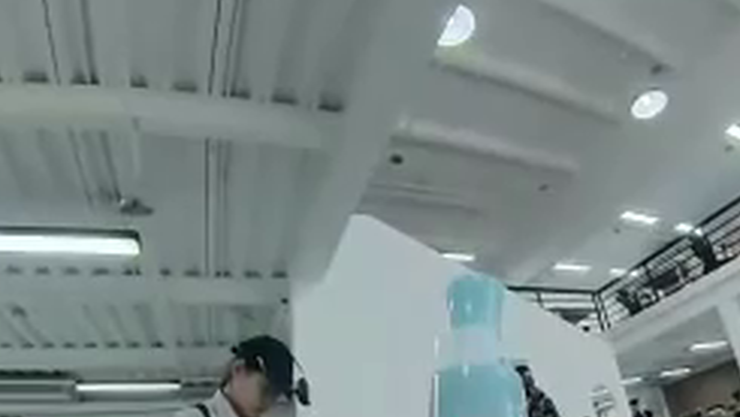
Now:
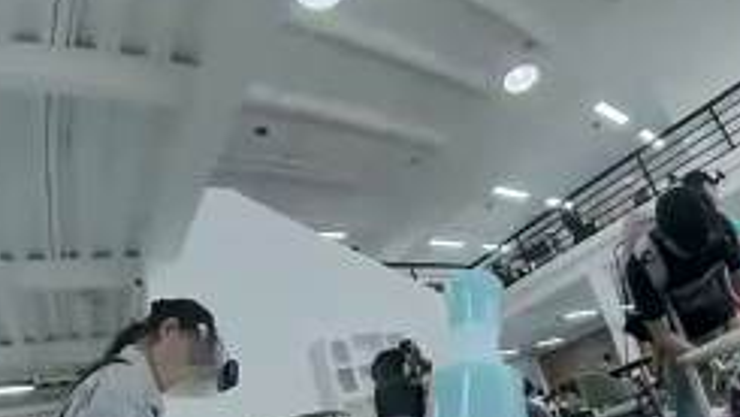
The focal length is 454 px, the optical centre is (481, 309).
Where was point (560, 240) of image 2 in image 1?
[690, 268]
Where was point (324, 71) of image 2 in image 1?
[456, 102]
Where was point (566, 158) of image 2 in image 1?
[698, 183]
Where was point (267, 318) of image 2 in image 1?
[399, 339]
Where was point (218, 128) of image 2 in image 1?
[364, 167]
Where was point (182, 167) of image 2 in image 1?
[329, 200]
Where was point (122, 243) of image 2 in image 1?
[270, 265]
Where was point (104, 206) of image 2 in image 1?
[255, 233]
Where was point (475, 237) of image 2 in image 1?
[602, 262]
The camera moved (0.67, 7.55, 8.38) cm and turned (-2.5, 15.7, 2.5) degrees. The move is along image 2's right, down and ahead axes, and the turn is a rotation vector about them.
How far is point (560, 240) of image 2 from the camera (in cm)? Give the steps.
In image 1: (690, 268)
Lens distortion: too large to triangulate
Estimated depth ≈ 708.5 cm
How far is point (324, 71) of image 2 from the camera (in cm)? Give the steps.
In image 1: (456, 102)
Lens distortion: too large to triangulate
Estimated depth ≈ 534.8 cm
